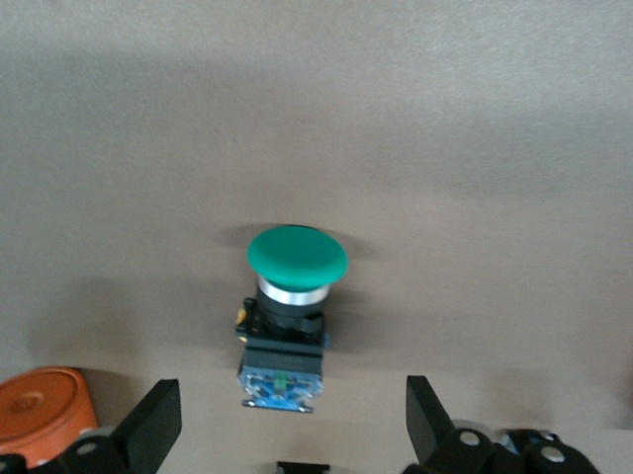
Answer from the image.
The green button at (298, 257) lies at roughly 14.3 cm from the camera.
The gripper's remaining advance to be level with the orange can at (46, 410) is 0.6 cm.
Getting the TCP in line with the green button at (298, 257) takes 0.2 cm to the right and 5.8 cm up.
For the TCP to aim directly at the orange can at (46, 410), the required in-plane correction is 11.3 cm to the left and 1.5 cm down.
